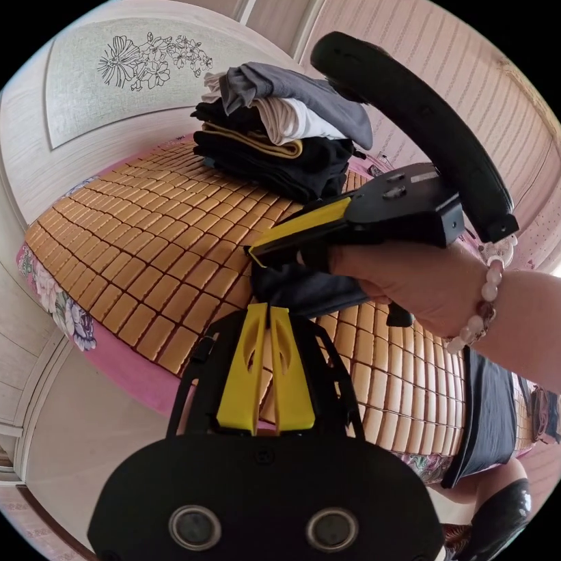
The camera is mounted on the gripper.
**Tell me which of the surface at 154,333 and the surface at 318,450 is more distant from the lens. Reply in plain English.**
In terms of distance to the camera, between the surface at 154,333 and the surface at 318,450 the larger belongs to the surface at 154,333.

**What's the straight distance from the surface at 319,404 over to the surface at 320,182? Reply in plain English.**
The surface at 320,182 lies at a distance from the surface at 319,404 of about 13.2 in.

**Give me the direct distance from the surface at 165,267 to the surface at 136,335. Reply in plain English.**
The distance of the surface at 165,267 from the surface at 136,335 is about 3.3 in.

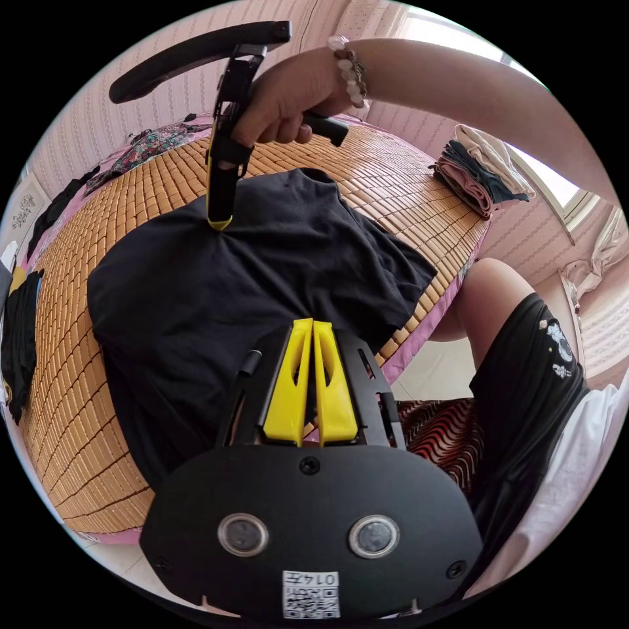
**Tell me which of the surface at 196,181 and the surface at 289,204 is more distant from the lens. Reply in plain English.**
In terms of distance to the camera, between the surface at 196,181 and the surface at 289,204 the larger belongs to the surface at 196,181.

**What's the straight distance from the surface at 196,181 over to the surface at 305,291? Reply in plain English.**
The surface at 305,291 lies at a distance from the surface at 196,181 of about 14.7 in.

**Give me the direct distance from the surface at 289,204 to the surface at 360,294. Reply in plain English.**
The distance of the surface at 289,204 from the surface at 360,294 is about 6.5 in.

